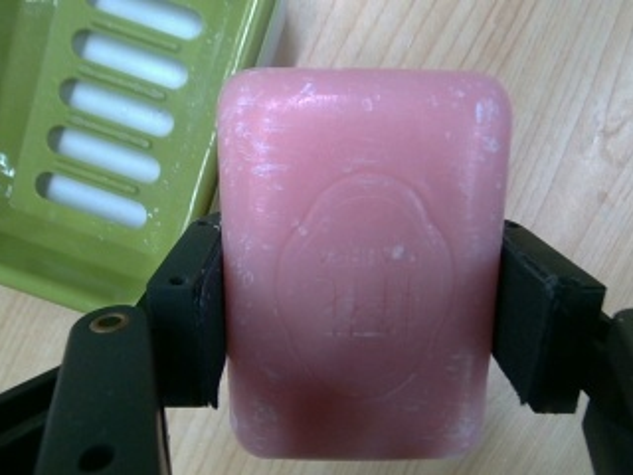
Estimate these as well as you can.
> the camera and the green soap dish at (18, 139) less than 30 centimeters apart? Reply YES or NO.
YES.
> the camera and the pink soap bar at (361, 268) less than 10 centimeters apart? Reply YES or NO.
YES.
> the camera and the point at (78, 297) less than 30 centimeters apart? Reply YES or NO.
YES.
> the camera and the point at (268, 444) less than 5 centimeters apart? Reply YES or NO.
NO.
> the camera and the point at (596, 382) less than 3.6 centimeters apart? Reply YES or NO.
NO.
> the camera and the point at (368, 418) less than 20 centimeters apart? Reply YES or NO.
YES.
